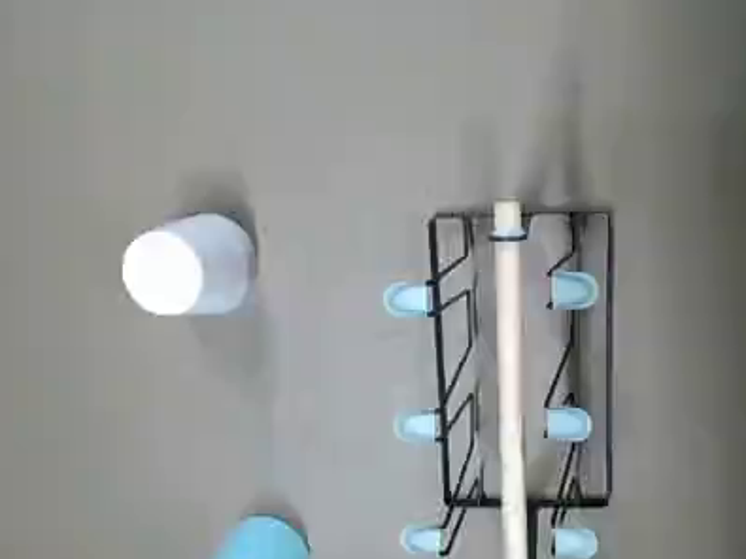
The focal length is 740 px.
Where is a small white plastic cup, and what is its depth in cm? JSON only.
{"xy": [191, 265], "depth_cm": 48.6}
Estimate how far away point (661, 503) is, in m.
0.583
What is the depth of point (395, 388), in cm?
58.0
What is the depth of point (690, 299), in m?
0.543
